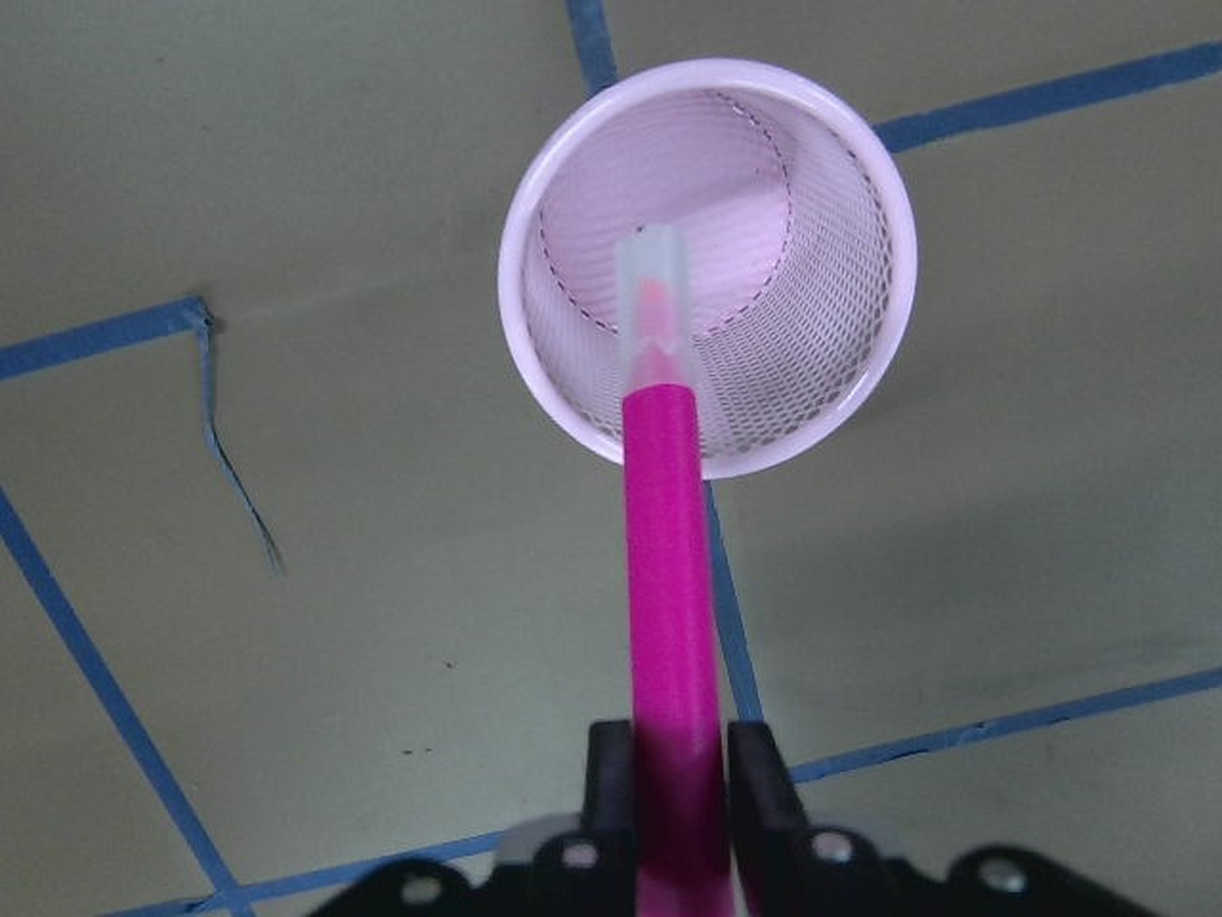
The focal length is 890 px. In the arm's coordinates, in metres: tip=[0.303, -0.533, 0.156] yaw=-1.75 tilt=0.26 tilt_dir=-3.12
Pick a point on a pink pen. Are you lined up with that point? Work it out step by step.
Pink pen: at (676, 721)
Where the gripper would land: (680, 778)
Gap right in the image ≈ -0.002 m
Gap up in the image ≈ 0.020 m
Image right, in the arm's axes = (cos(yaw), sin(yaw)) = (cos(-1.75), sin(-1.75)) = (-0.178, -0.984)
Image up, in the arm's axes = (-sin(yaw), cos(yaw)) = (0.984, -0.178)
Move = gap right * image right + gap up * image up = -0.002 * (-0.178, -0.984) + 0.020 * (0.984, -0.178) = (0.020, -0.002) m
Target = tip + move = (0.303, -0.533) + (0.020, -0.002) = (0.323, -0.535) m
Distance to move = sqrt(0.020^2 + (-0.002)^2) = 0.02010 m
Lined up (within 0.02 m)? 0.02010 >= 0.02, so no
